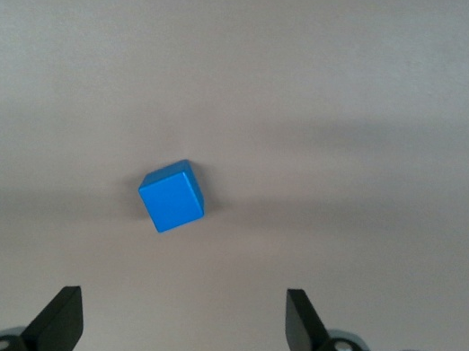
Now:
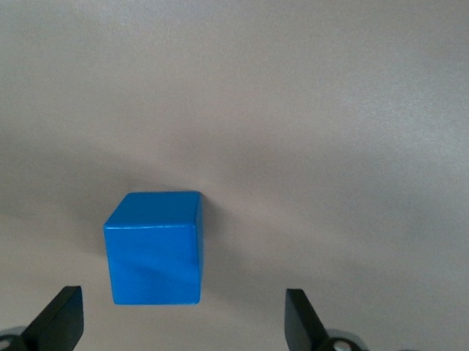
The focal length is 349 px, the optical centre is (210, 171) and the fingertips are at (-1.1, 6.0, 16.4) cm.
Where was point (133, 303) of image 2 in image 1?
[168, 229]
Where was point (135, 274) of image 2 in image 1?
[165, 211]
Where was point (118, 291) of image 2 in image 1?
[158, 223]
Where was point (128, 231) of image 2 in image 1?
[153, 187]
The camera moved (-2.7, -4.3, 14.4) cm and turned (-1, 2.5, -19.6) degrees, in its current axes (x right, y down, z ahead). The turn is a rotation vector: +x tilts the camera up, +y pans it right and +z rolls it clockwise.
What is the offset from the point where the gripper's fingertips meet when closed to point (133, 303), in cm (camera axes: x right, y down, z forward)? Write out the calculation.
Match in image 1: (168, 229)
Lens distortion: small
With the camera's turn undone = (168, 229) rotated by (1, -2.5, 19.6) degrees = (137, 203)
Disparity in y = 203 - 303 = -100 px
Pixels from centre = 203 - 171 = 32 px
Depth = (focal length × move down - pixels from centre × move ahead) / disparity = (349 × (-4.3) - 32 × 14.4) / (-100) = (-1500.7 - 460.8) / (-100) = -1961.5 / (-100) = 19.6 cm
Right of the camera = (x - centre x) × depth / focal length = (133 - 210) × 19.6 / 349 = -4.3 cm
Down from the camera = (y - centre y) × depth / focal length = (303 - 171) × 19.6 / 349 = 7.4 cm
Offset = (right, down, depth) - fingertips = (-4.3, 7.4, 19.6) - (-1.1, 6.0, 16.4) = (-3.2, 1.4, 3.2) cm
Between the fingers? no
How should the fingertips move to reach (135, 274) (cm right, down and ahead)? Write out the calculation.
Match in image 1: (165, 211)
Lens distortion: small
With the camera's turn undone = (165, 211) rotated by (1, -2.5, 19.6) degrees = (140, 185)
Disparity in y = 185 - 274 = -89 px
Pixels from centre = 185 - 171 = 14 px
Depth = (focal length × move down - pixels from centre × move ahead) / disparity = (349 × (-4.3) - 14 × 14.4) / (-89) = (-1500.7 - 201.6) / (-89) = -1702.3 / (-89) = 19.1 cm
Right of the camera = (x - centre x) × depth / focal length = (135 - 210) × 19.1 / 349 = -4.1 cm
Down from the camera = (y - centre y) × depth / focal length = (274 - 171) × 19.1 / 349 = 5.6 cm
Offset = (right, down, depth) - fingertips = (-4.1, 5.6, 19.1) - (-1.1, 6.0, 16.4) = (-3.0, -0.4, 2.7) cm
Between the fingers? no
